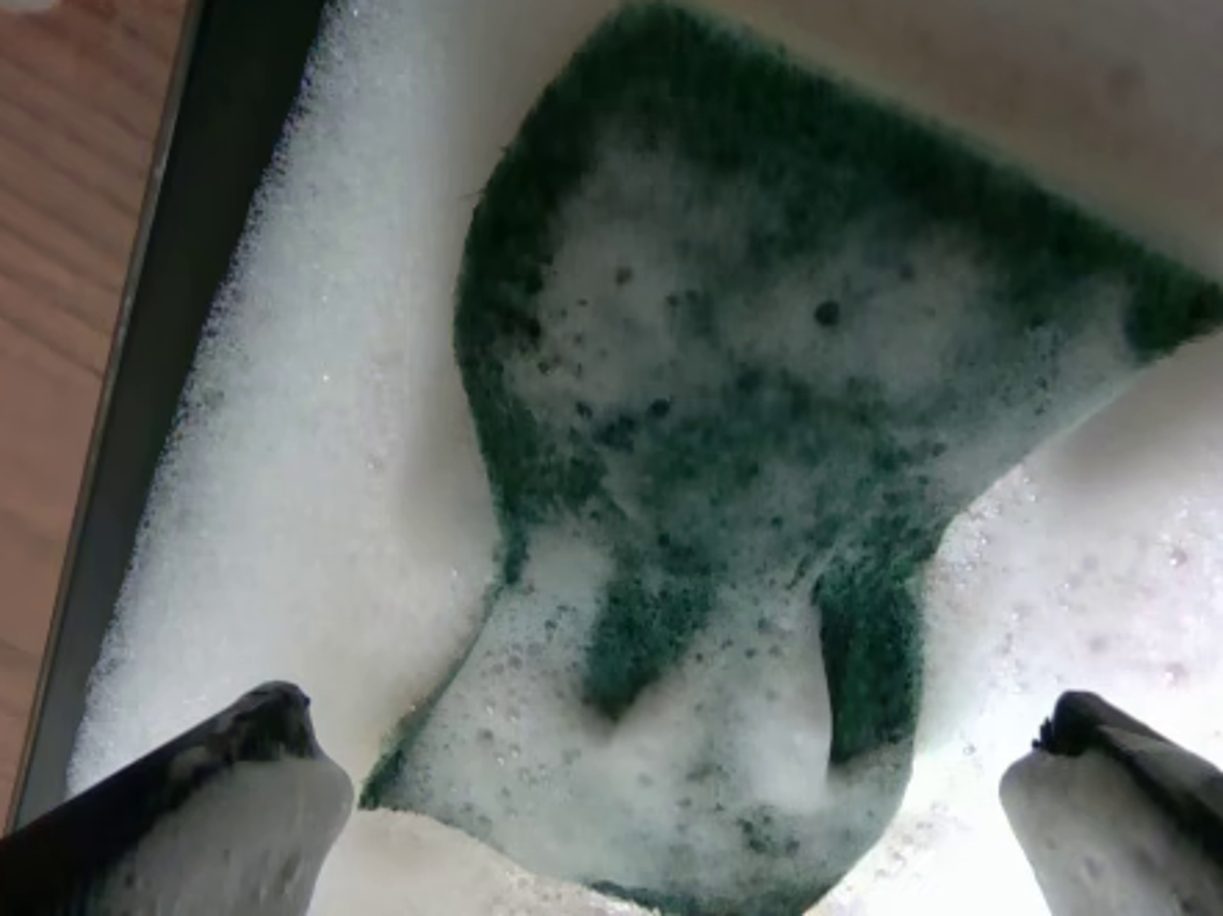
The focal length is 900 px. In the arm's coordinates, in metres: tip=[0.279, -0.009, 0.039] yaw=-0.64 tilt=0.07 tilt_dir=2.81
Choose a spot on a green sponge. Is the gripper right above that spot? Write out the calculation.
Green sponge: at (751, 394)
Going straight down, the gripper lands at: (684, 571)
Gap right in the image ≈ 0.007 m
Gap up in the image ≈ 0.027 m
Image right, in the arm's axes = (cos(yaw), sin(yaw)) = (cos(-0.64), sin(-0.64)) = (0.802, -0.597)
Image up, in the arm's axes = (-sin(yaw), cos(yaw)) = (0.597, 0.802)
Move = gap right × image right + gap up × image up = 0.007 × (0.802, -0.597) + 0.027 × (0.597, 0.802) = (0.022, 0.017) m
New position = tip + move = (0.279, -0.009) + (0.022, 0.017) = (0.301, 0.008) m
Distance to move = √(0.022² + 0.017²) = 0.028 m
Lined up (within 0.02 m)? 0.028 ≥ 0.02, so no
